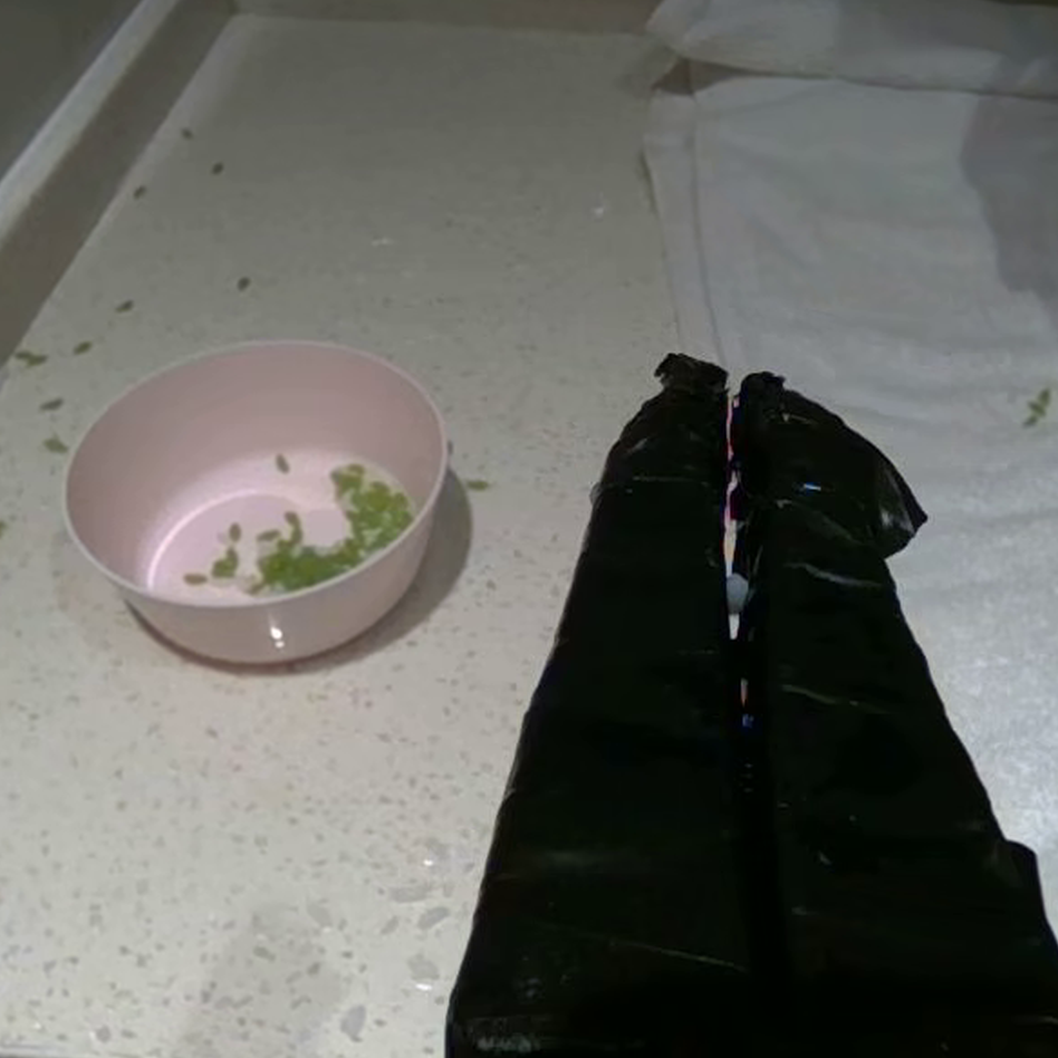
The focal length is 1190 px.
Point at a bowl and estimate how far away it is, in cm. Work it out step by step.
Location: (236, 457)
Opposite edges: (136, 611), (401, 369)
Size in the image = √((401 − 136)² + (611 − 369)²) = 359 px
Real size ≈ 11.9 cm
Distance = focal length × real size ÷ size in the image = 1190 × 11.9 ÷ 359 = 39.4 cm
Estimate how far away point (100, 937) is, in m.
0.31
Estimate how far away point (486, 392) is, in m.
0.47
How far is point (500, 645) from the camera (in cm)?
38.4
